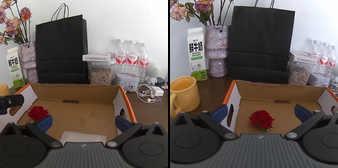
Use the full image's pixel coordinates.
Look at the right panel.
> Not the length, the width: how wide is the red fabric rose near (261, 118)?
Best guess: 5.5 cm.
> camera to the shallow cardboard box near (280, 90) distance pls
Maybe 33.3 cm.
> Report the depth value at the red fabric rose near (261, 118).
Roughly 23.9 cm.
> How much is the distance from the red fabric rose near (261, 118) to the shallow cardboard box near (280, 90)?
They're about 12.6 cm apart.
